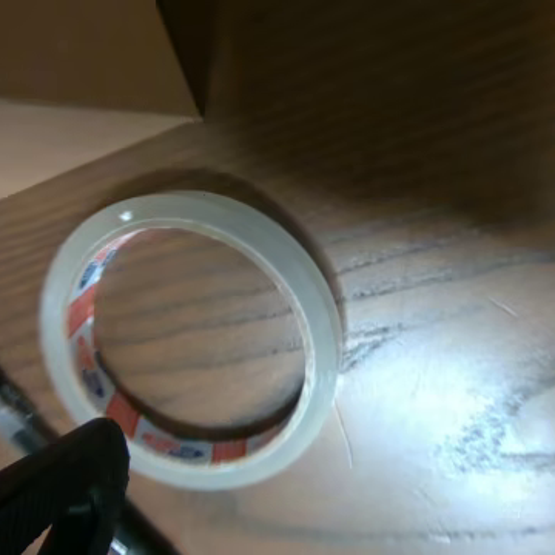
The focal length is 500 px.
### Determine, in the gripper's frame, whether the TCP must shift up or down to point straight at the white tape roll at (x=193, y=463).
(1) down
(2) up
(1)

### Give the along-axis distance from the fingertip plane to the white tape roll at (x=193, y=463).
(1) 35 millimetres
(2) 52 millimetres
(2)

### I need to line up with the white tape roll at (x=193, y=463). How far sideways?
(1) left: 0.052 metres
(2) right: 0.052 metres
(1)

